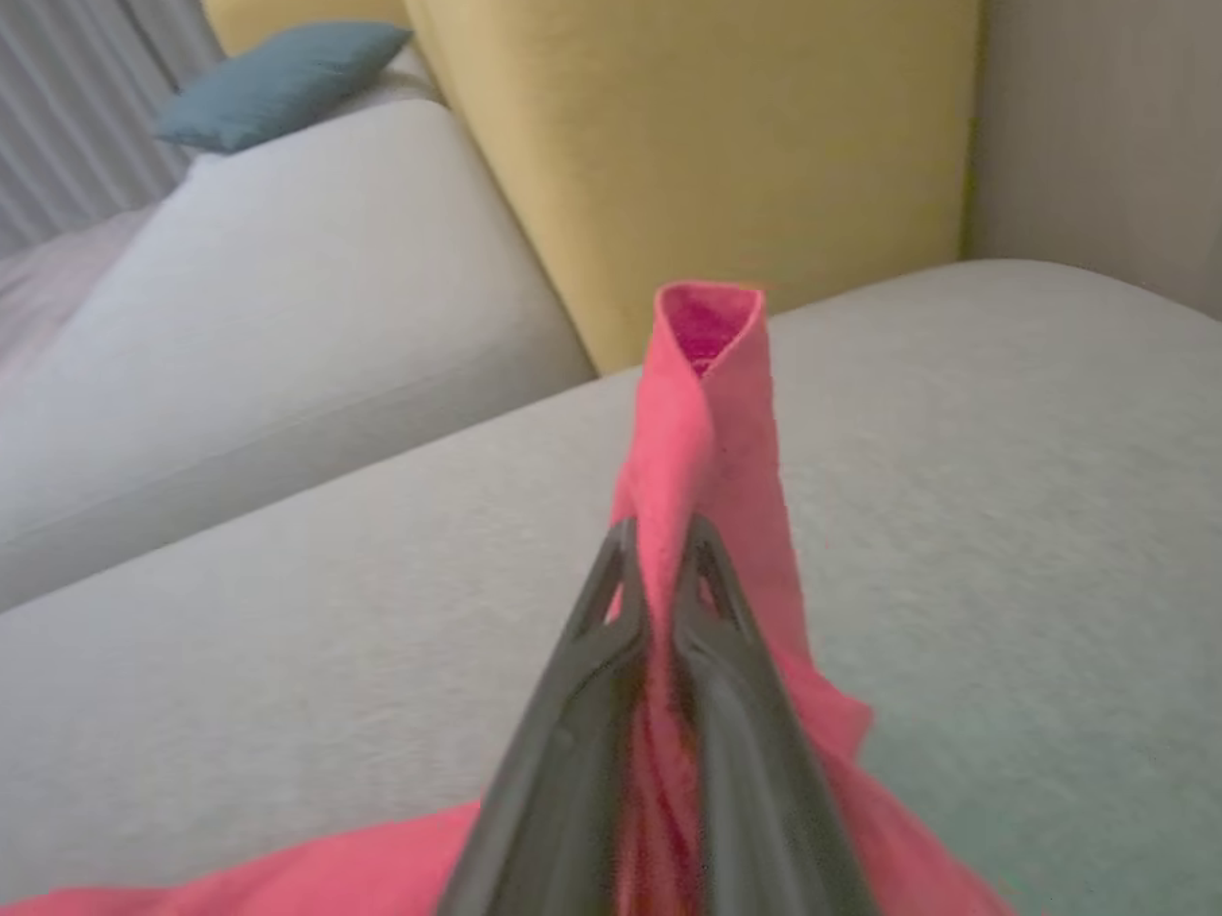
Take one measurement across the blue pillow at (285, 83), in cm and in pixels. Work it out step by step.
Real size ≈ 54.4 cm
Edge pixels: (173, 142), (395, 26)
Size in pixels = sqrt((395 - 173)^2 + (142 - 26)^2) = 250 px
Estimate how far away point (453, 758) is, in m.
0.213
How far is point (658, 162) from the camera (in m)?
0.410
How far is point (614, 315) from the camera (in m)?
0.492
